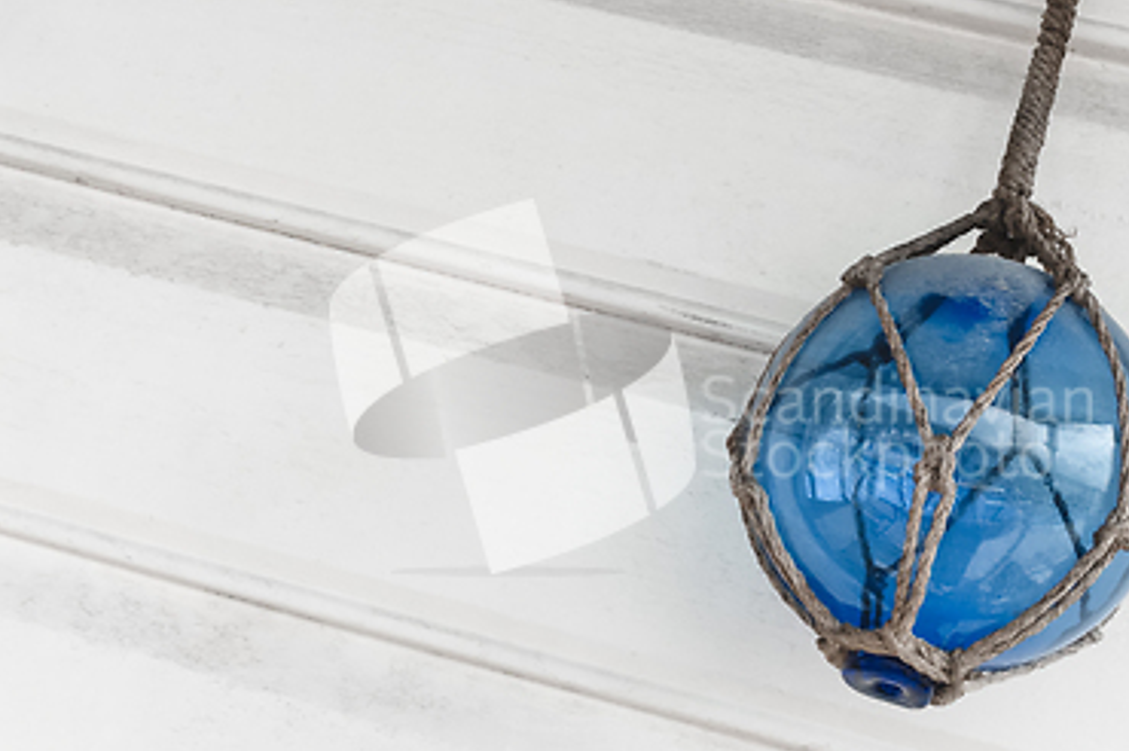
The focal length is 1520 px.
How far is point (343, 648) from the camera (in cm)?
55.5
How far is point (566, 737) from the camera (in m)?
0.544
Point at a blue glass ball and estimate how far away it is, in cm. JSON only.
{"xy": [996, 471], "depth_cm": 41.8}
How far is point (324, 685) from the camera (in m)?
0.553
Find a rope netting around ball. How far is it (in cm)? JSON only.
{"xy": [944, 450], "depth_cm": 41.3}
